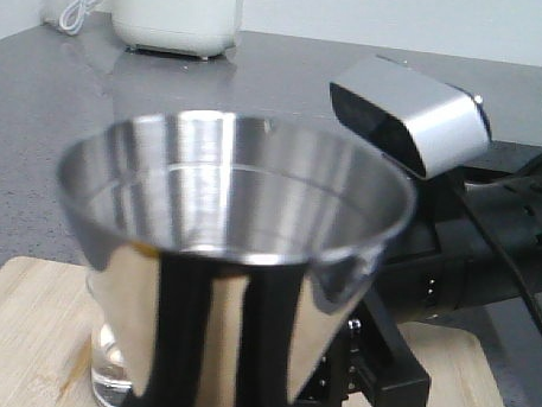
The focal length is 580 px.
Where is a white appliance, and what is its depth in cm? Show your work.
Position in the image: (179, 20)
Edges: (113, 29), (238, 29)
Size in the image = 238 − 113 = 125 px
Actual size ≈ 20.5 cm
Depth = focal length × actual size ÷ size in the image = 580 × 20.5 ÷ 125 = 95.1 cm
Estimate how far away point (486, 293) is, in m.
0.264
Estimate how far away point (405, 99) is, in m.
0.208
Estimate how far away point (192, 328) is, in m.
0.069
